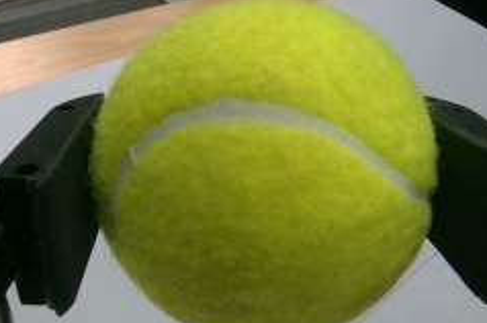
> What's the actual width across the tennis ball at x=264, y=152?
5.4 centimetres
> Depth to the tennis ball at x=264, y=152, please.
5.6 centimetres
